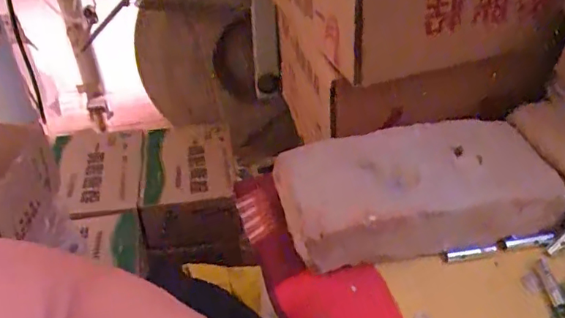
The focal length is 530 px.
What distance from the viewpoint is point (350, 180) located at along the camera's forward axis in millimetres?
441

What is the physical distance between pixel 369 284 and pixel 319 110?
0.526 m

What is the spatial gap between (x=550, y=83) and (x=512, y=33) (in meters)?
0.063

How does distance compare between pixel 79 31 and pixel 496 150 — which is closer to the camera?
pixel 496 150

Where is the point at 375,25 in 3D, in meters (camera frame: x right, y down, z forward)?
(0.083, -0.120, 0.473)

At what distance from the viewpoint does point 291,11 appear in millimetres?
705

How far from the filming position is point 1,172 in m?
0.585

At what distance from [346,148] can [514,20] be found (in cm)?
20.8

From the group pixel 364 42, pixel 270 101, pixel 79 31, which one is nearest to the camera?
pixel 364 42

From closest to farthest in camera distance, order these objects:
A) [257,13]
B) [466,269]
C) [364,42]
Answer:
[466,269], [364,42], [257,13]

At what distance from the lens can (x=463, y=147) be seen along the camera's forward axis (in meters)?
0.478

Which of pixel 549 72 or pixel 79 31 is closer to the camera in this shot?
pixel 549 72

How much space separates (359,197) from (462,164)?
104mm

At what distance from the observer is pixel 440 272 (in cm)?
42.9

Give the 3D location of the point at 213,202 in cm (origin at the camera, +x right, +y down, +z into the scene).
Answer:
(-9.5, 5.9, 72.7)

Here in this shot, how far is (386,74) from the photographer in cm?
51.6

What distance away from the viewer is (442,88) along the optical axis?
21.04 inches

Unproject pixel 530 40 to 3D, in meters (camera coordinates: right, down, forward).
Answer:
(0.243, -0.116, 0.513)

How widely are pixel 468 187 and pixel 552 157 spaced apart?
0.110m

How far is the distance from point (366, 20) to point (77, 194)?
1.556 feet

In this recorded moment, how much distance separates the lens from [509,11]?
498 mm

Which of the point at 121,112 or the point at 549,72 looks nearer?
the point at 549,72

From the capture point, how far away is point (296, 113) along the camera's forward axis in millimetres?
920
